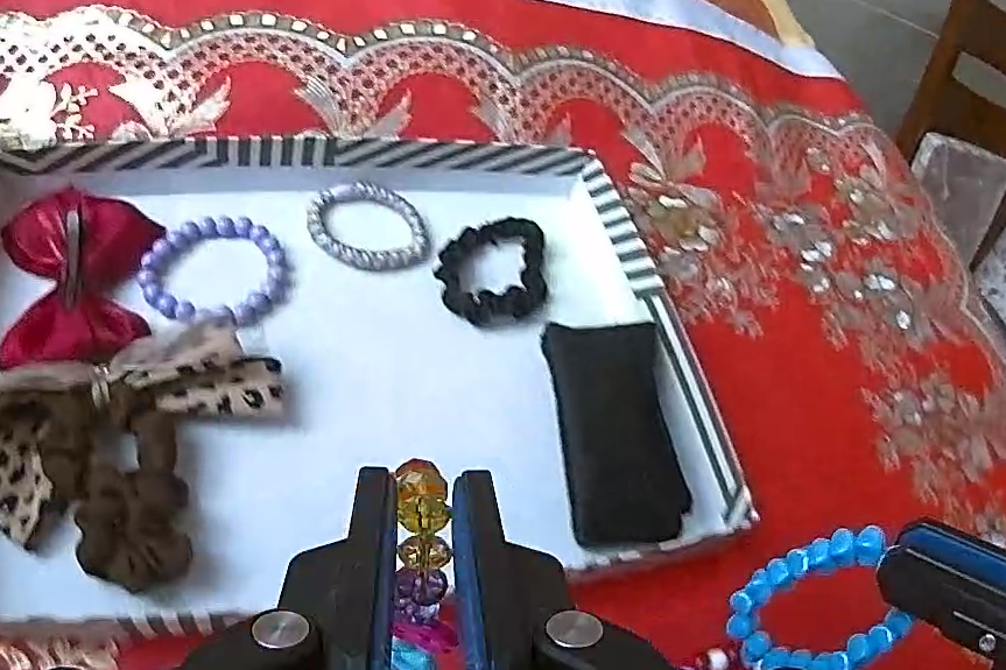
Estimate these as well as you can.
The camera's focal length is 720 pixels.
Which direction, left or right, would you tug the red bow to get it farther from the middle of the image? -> left
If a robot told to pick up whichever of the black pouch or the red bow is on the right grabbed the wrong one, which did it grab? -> the red bow
